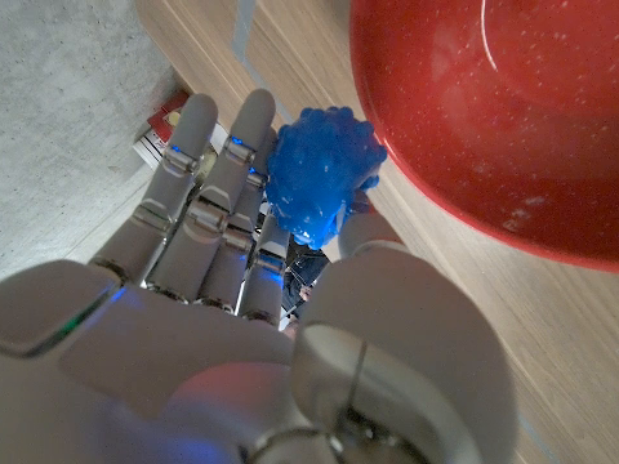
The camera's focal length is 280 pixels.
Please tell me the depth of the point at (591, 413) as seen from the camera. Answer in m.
0.334 m
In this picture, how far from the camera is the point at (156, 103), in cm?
81.8 cm
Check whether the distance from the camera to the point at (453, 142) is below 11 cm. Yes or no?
no
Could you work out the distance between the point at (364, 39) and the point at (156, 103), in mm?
877 mm
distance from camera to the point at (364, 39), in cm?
14.6 cm
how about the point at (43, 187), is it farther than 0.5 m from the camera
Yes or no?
yes
